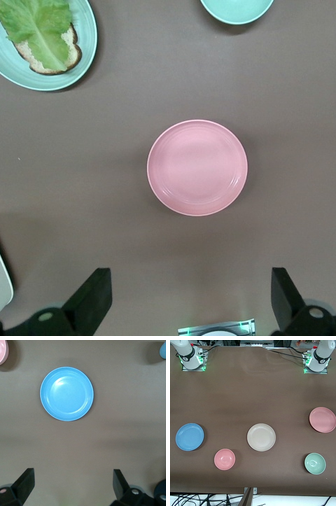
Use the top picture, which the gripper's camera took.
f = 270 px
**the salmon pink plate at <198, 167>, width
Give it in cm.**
around 19.8 cm

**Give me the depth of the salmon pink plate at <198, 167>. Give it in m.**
around 0.556 m

